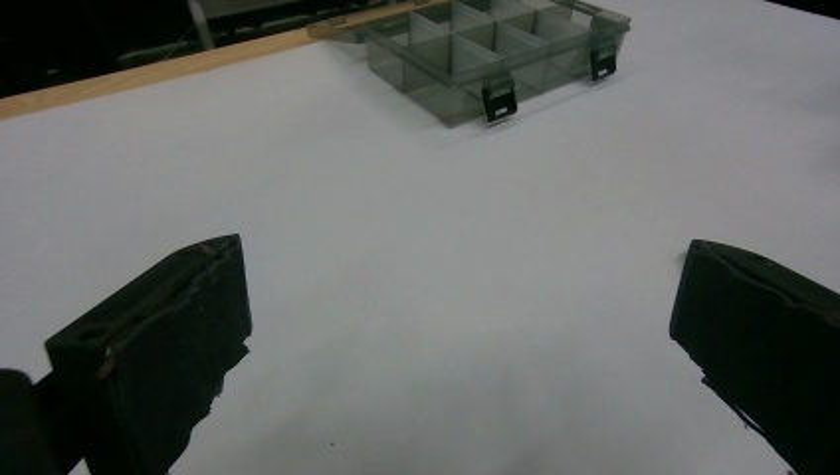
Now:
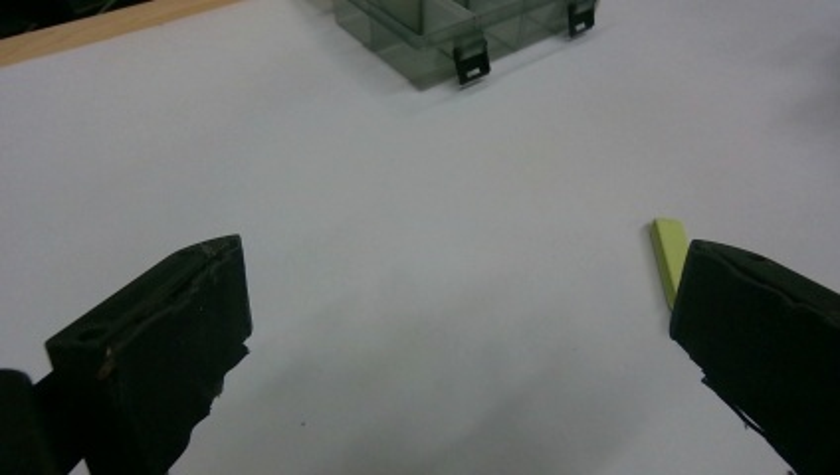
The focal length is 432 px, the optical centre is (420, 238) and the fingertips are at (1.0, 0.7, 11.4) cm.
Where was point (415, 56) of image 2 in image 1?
[445, 97]
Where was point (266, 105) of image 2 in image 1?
[301, 140]
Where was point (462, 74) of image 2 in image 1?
[490, 112]
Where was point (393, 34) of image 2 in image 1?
[425, 75]
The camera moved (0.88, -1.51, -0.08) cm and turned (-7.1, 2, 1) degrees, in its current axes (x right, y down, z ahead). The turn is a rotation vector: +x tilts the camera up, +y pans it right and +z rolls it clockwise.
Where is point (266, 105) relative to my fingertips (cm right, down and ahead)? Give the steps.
Same point in image 1: (301, 140)
Lens distortion: small
Corrected for the turn = (301, 140) rotated by (7.1, -2, -1) degrees = (278, 83)
Parallax in y = 83 - 105 = -22 px
Pixels from centre = 83 - 238 = -155 px
Depth = (focal length · move down - pixels from centre · move ahead) / parallax = (432 · (-1.51) - (-155) · (-0.08)) / (-22) = (-652.32 - 12.4) / (-22) = -664.72 / (-22) = 30.2 cm
Right of the camera = (x - centre x) · depth / focal length = (266 - 420) · 30.2 / 432 = -10.8 cm
Down from the camera = (y - centre y) · depth / focal length = (105 - 238) · 30.2 / 432 = -9.3 cm
From the fingertips = (right, down, depth) - fingertips = (-10.8, -9.3, 30.2) - (1.0, 0.7, 11.4) = (-11.8, -10.0, 18.8) cm
Would the fingertips close on that exact spot? no
